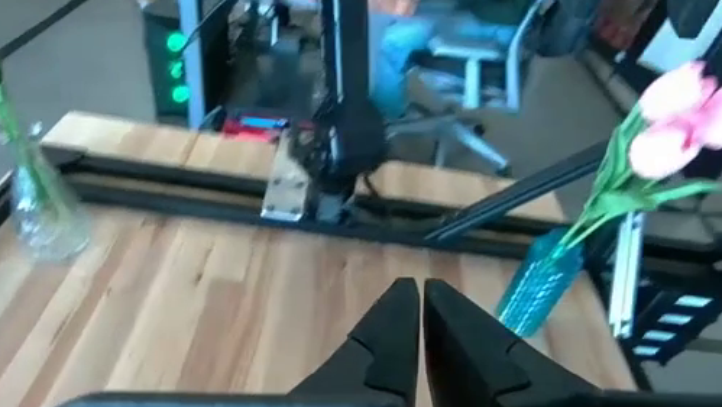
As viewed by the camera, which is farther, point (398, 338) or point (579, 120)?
point (579, 120)

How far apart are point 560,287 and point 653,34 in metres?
2.785

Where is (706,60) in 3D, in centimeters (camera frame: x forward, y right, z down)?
(45.7, 34.8, -14.4)

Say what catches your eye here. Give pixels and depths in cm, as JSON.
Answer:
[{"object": "teal vase", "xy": [540, 278], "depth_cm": 47.9}]

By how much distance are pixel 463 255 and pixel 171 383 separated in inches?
14.78

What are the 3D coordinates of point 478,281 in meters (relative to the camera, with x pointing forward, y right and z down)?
(0.586, 0.149, 0.099)

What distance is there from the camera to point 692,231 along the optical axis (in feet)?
7.398

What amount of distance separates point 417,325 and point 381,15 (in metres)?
1.533

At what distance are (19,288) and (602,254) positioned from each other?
2.243ft

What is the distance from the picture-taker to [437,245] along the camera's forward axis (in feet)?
2.012

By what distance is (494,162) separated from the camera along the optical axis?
237.8 cm

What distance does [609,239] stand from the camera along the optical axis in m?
0.596

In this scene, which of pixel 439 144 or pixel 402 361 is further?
pixel 439 144

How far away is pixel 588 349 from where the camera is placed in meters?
0.529

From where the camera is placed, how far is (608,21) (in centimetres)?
321.6

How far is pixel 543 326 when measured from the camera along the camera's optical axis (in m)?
0.546

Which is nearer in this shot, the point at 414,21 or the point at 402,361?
the point at 402,361

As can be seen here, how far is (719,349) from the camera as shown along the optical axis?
1.671 m
